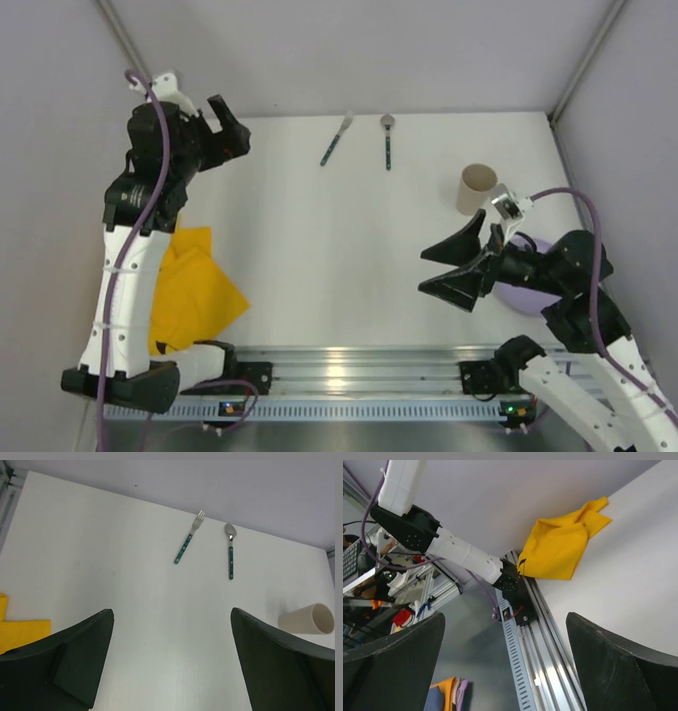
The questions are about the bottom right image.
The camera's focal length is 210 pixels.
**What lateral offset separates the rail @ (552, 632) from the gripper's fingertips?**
right by 115 millimetres

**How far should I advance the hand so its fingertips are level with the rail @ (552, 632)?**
around 174 millimetres

